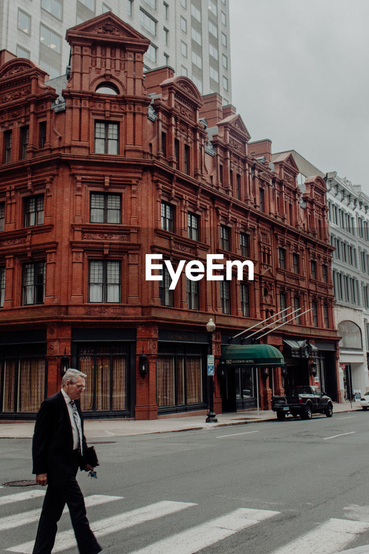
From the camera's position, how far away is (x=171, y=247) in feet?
100

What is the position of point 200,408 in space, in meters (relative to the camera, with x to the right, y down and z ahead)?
(0.91, 7.33, 32.31)

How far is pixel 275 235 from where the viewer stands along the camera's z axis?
43058mm

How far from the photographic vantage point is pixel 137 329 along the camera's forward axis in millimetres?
28125

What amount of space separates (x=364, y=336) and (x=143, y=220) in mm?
36494

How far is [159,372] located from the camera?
2921cm

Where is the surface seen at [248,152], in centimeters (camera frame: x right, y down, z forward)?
(478, -925, 4254)

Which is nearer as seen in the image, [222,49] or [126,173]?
[126,173]

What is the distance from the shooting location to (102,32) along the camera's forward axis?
1191 inches

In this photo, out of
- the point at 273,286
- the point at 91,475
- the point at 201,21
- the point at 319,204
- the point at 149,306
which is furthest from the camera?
the point at 201,21

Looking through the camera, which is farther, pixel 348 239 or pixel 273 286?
pixel 348 239

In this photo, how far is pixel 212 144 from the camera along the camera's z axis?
37183 millimetres

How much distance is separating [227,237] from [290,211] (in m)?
11.8

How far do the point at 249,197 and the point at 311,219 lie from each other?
13.0m

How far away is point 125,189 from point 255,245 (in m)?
13.3

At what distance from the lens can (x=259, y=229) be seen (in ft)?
133

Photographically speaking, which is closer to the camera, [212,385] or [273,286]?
[212,385]

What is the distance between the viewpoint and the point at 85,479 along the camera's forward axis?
36.5 feet

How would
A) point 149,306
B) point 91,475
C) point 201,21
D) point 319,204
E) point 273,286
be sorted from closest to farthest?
point 91,475, point 149,306, point 273,286, point 319,204, point 201,21

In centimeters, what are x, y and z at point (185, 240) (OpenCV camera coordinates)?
(8, -206, 3203)

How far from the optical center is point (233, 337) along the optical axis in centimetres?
3553

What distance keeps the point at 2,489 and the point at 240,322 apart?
27.1 metres

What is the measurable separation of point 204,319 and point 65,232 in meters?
9.53
